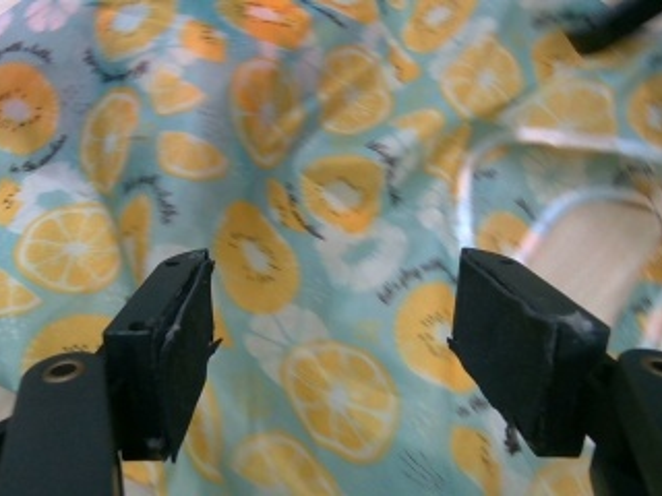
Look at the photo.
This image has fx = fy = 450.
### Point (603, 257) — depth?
10.1 in

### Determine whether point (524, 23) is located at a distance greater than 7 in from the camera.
yes

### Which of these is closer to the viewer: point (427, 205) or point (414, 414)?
point (414, 414)

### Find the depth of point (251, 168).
8.4 in

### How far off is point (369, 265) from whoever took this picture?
8.7 in

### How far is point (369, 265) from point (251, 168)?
2.9 in

